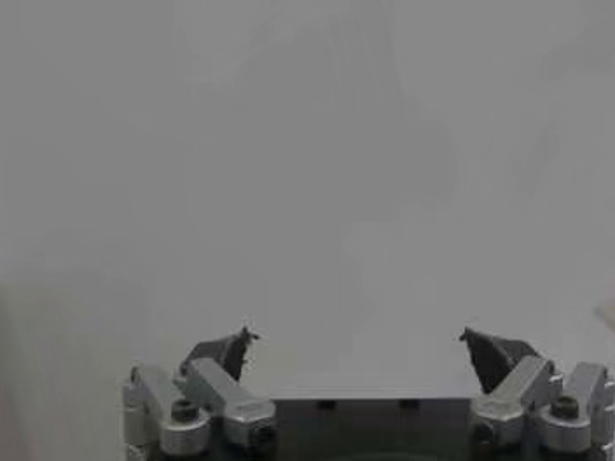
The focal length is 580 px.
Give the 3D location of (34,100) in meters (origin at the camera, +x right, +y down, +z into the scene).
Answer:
(-0.305, -0.145, 0.644)

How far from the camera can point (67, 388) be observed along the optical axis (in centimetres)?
70.5

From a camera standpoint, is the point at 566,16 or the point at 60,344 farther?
the point at 60,344

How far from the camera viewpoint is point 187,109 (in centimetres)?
64.8

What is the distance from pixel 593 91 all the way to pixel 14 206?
2.230 ft

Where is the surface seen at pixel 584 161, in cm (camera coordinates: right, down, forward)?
(32.7, -8.2, 66.3)

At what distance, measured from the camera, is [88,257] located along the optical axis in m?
0.676

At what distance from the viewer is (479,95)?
649 mm

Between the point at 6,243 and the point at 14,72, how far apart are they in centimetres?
19.4

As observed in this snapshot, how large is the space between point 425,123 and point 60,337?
1.632 ft

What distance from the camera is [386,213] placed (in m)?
0.672

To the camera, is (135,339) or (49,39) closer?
(49,39)

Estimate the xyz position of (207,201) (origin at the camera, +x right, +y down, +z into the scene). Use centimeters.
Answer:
(-11.5, -3.4, 66.6)

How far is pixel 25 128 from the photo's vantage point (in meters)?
0.649

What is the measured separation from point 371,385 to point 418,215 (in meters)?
0.216

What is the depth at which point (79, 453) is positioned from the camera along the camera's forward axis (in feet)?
2.368

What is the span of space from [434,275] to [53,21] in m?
0.518

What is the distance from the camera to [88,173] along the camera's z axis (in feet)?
2.160

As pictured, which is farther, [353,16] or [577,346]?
[577,346]

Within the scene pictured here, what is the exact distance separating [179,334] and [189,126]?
0.805 feet

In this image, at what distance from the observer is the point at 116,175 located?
0.659 metres
